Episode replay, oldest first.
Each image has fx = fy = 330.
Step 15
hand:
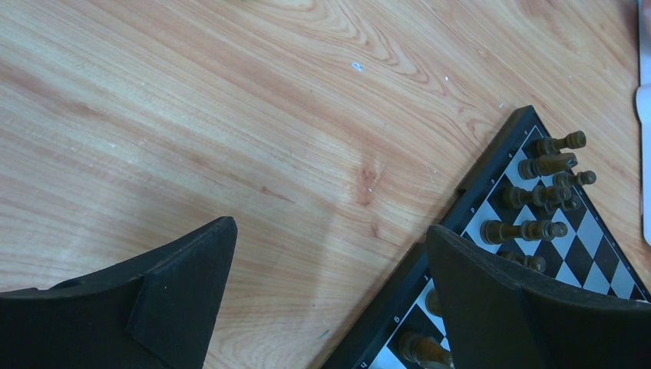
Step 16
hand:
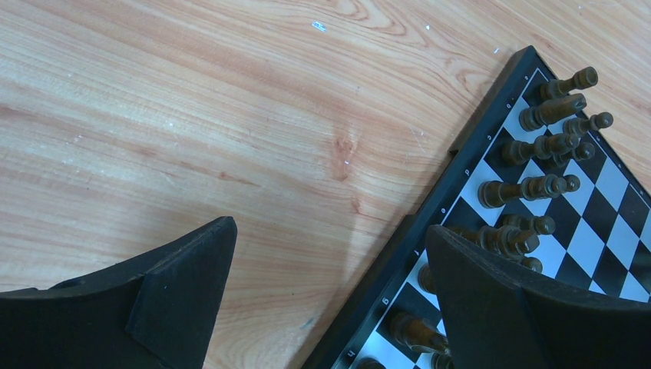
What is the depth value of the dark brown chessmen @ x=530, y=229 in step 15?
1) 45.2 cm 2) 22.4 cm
2) 22.4 cm
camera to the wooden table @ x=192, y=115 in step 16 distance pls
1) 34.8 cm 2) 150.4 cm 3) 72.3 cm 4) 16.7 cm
4) 16.7 cm
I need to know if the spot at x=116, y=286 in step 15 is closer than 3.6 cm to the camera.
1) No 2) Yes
1) No
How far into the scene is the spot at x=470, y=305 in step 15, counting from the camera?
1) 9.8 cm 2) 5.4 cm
1) 9.8 cm
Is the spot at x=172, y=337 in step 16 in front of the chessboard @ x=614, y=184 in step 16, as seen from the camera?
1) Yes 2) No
1) Yes
